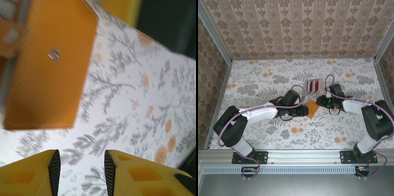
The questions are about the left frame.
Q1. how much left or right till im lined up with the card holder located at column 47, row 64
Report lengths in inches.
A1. Left by 0.9 inches

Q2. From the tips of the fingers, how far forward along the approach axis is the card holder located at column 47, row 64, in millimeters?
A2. ~37 millimeters

